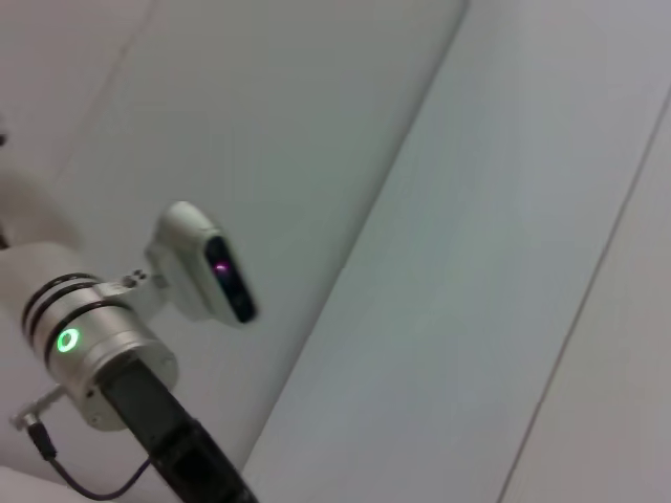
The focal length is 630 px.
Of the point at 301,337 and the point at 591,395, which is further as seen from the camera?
the point at 301,337

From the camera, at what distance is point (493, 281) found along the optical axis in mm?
586

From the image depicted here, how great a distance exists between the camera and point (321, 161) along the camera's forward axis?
774 mm

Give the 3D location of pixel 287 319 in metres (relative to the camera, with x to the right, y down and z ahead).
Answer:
(-0.069, 0.083, 0.799)

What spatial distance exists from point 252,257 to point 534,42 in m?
0.392

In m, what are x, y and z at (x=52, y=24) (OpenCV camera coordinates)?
(-0.299, -0.236, 0.661)

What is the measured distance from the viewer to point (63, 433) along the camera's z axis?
71.8 cm

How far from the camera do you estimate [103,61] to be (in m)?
0.685

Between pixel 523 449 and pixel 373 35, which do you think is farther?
pixel 373 35

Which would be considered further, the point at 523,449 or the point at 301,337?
the point at 301,337

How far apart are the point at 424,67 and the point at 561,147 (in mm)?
251

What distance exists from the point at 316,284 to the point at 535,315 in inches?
12.82

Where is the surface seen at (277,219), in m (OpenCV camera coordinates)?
(-0.079, -0.041, 0.768)

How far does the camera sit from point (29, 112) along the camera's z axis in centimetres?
66.5

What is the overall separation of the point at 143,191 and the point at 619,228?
1.583 ft

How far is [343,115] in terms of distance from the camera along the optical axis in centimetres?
77.1

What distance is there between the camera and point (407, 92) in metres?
0.777

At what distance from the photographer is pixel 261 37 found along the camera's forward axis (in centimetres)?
70.9

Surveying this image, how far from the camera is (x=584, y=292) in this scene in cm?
51.6

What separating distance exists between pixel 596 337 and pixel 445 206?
0.725 ft

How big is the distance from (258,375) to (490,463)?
0.358 meters
